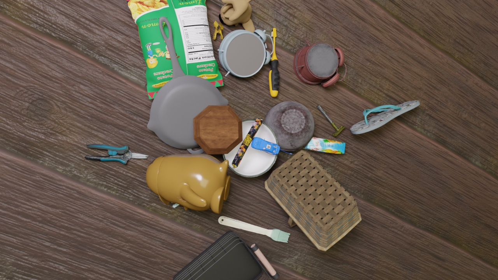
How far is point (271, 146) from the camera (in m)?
0.90
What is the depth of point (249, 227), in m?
1.00
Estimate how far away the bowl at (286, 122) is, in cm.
98.4
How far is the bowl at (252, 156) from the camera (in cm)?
96.5
